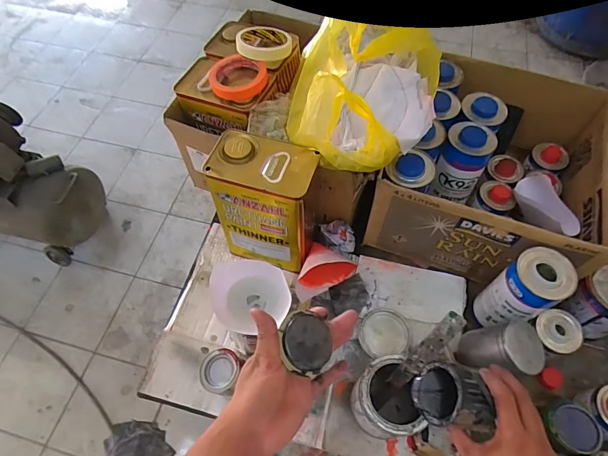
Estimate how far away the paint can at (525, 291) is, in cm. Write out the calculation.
Opposite edges: (474, 317), (569, 260)
Physical size ≈ 18.2 cm
Size in pixels = sqrt((569 - 474)^2 + (317 - 260)^2) = 111 px
Focal length ≈ 390 px
Distance from the camera = focal length * physical size / size in pixels = 390 * 18.2 / 111 = 63.9 cm
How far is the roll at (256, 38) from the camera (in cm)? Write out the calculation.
Opposite edges: (235, 40), (292, 48)
Physical size ≈ 10.7 cm
Size in pixels = sqrt((292 - 235)^2 + (48 - 40)^2) = 58 px
Distance from the camera = focal length * physical size / size in pixels = 390 * 10.7 / 58 = 71.9 cm
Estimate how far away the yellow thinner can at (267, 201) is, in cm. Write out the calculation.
Opposite edges: (260, 136), (260, 260)
Physical size ≈ 22.4 cm
Size in pixels = 260 - 136 = 124 px
Distance from the camera = focal length * physical size / size in pixels = 390 * 22.4 / 124 = 70.5 cm
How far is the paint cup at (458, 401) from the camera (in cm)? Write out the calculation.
Opposite edges: (411, 398), (493, 398)
Physical size ≈ 10.0 cm
Size in pixels = 493 - 411 = 82 px
Distance from the camera = focal length * physical size / size in pixels = 390 * 10.0 / 82 = 47.6 cm
